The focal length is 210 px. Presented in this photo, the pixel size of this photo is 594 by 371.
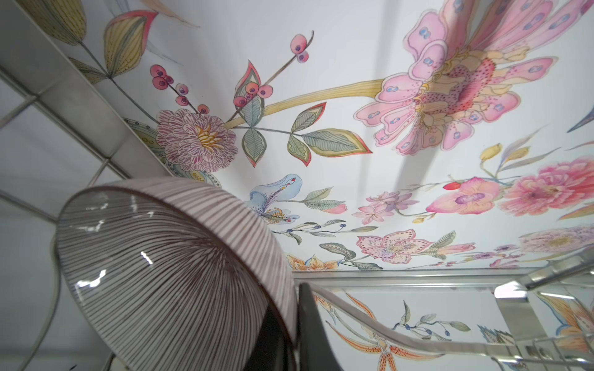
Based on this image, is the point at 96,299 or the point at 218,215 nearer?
the point at 218,215

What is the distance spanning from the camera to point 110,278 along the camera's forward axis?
106 mm

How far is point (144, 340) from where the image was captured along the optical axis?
109mm

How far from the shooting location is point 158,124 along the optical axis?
0.682 feet

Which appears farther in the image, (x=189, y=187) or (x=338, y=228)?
(x=338, y=228)

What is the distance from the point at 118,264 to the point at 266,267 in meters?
0.089

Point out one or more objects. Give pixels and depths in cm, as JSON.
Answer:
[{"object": "purple-lined bowl", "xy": [167, 272], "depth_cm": 11.4}]

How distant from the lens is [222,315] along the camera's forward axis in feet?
0.365

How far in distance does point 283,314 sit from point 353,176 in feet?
0.782

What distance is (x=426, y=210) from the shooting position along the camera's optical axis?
0.337 meters

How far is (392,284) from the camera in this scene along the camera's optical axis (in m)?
0.528

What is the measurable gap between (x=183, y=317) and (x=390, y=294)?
567 millimetres

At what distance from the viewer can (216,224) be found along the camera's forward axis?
65mm

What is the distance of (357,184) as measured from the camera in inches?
11.65

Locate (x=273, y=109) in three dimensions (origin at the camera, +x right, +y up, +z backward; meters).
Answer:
(-0.015, 0.062, -0.205)

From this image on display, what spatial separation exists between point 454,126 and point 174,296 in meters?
0.279

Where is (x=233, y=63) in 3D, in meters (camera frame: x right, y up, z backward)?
(-0.046, 0.086, -0.170)

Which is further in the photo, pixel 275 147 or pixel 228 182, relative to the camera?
pixel 228 182
